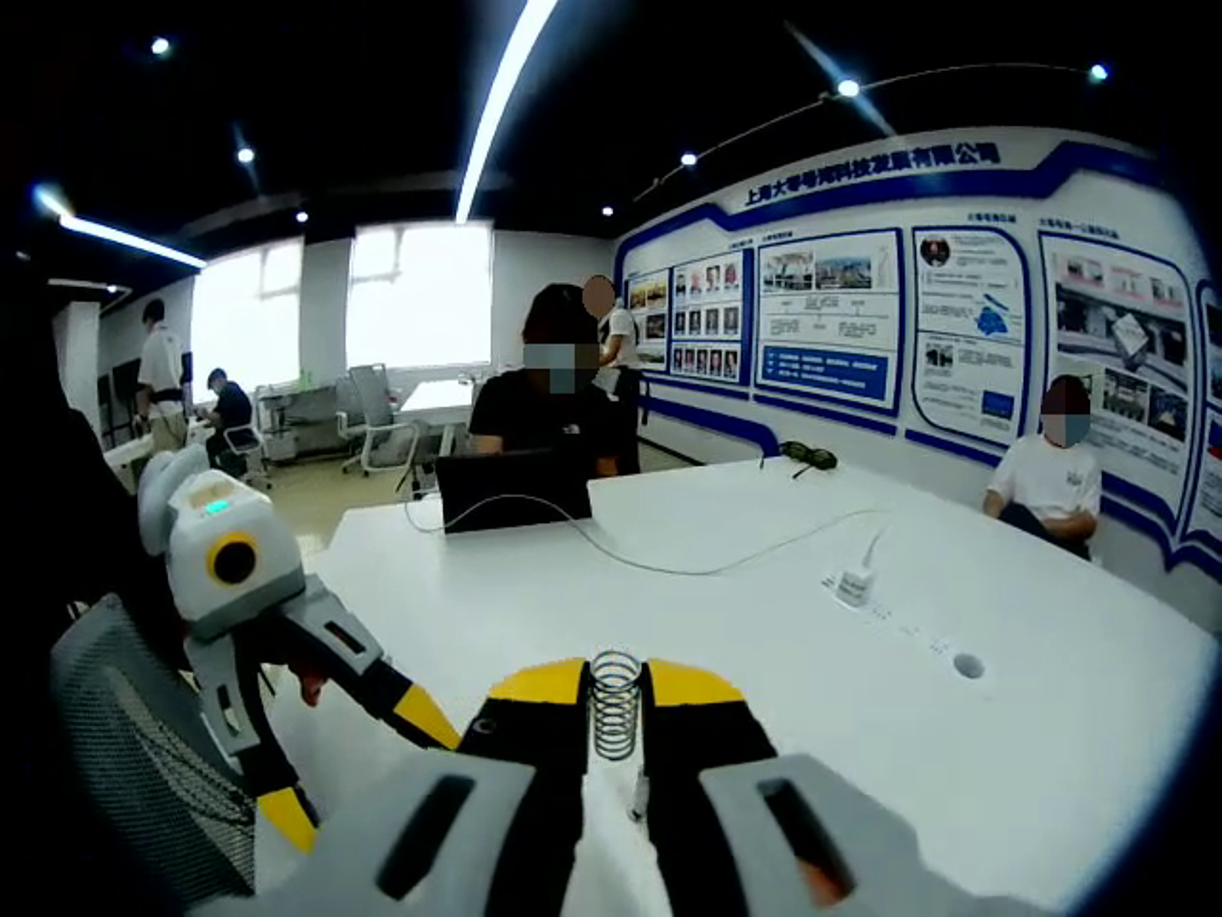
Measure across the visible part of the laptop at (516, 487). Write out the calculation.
Actual size ≈ 21.2 cm
Opposite edges: (442, 495), (584, 481)
Size in the image = √((584 - 442)² + (495 - 481)²) = 143 px
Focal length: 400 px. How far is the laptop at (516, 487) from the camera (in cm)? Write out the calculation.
Depth = focal length × actual size / size in the image = 400 × 21.2 / 143 = 59.3 cm
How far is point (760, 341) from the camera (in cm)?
266.8
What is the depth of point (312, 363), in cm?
342.6
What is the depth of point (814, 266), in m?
2.094
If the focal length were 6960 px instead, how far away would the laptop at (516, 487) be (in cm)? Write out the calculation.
Depth = focal length × actual size / size in the image = 6960 × 21.2 / 143 = 1031.8 cm
